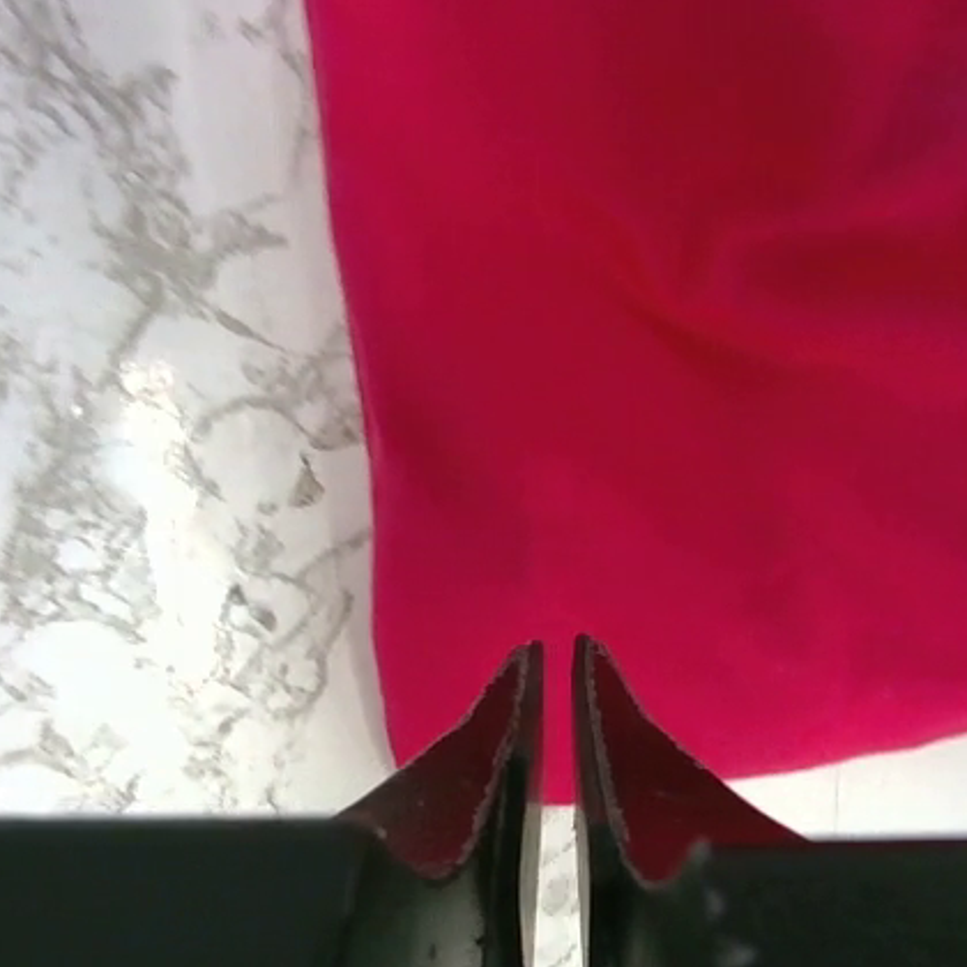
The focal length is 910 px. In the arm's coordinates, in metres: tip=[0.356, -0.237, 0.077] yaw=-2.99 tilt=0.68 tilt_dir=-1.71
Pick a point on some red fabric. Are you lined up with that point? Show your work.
Red fabric: pixel (678, 249)
Spot straight below the gripper: (502, 576)
Error right in the image ≈ 0.039 m
Error up in the image ≈ 0.071 m
Image right, in the arm's axes = (cos(yaw), sin(yaw)) = (cos(-2.99), sin(-2.99)) = (-0.989, -0.151)
Image up, in the arm's axes = (-sin(yaw), cos(yaw)) = (0.151, -0.989)
Move = error right · image right + error up · image up = 0.039 · (-0.989, -0.151) + 0.071 · (0.151, -0.989) = (-0.028, -0.076) m
Target = tip + move = (0.356, -0.237) + (-0.028, -0.076) = (0.328, -0.313) m
Distance to move = √((-0.028)² + (-0.076)²) = 0.081 m
Lined up (within 0.02 m)? 0.081 ≥ 0.02, so no
